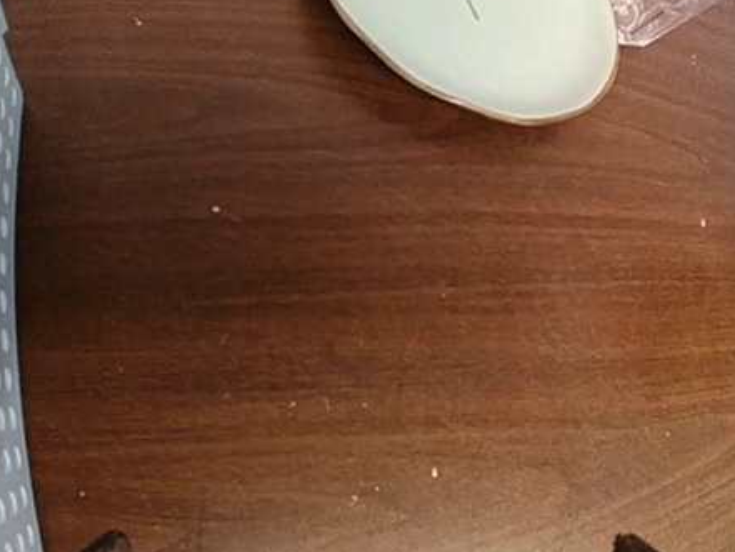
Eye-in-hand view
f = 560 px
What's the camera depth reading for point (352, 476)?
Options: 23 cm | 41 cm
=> 23 cm
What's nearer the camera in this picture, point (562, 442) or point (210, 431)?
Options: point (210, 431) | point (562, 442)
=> point (210, 431)
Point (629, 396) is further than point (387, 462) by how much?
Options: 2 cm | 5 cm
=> 5 cm
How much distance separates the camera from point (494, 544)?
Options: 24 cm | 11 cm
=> 24 cm
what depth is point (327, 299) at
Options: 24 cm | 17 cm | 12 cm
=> 24 cm
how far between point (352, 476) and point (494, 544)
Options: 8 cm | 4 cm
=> 8 cm
